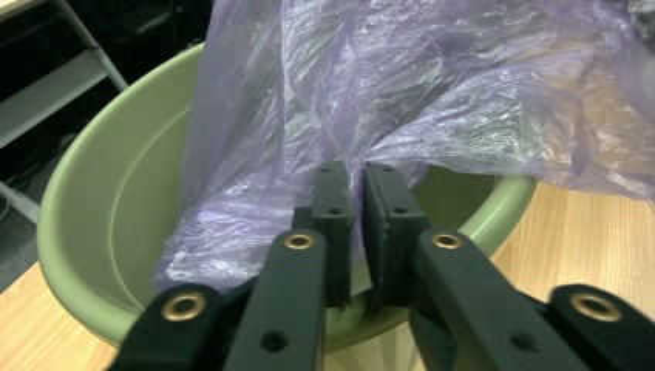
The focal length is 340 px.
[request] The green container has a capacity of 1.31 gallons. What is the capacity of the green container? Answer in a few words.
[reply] 1.31 gallons
[request] What's the distance between the bucket seen at 116,194 and the bag seen at 402,93? In cm, please. Just the number.
[reply] 15.7
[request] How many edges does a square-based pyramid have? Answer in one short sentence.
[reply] A square-based pyramid has eight edges.
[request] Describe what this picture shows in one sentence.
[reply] A black gripper is holding a thin purple plastic bag over a green bucket on a wooden surface.
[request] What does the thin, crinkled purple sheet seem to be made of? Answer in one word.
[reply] Plastic
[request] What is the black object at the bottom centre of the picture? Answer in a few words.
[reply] A robot gripper
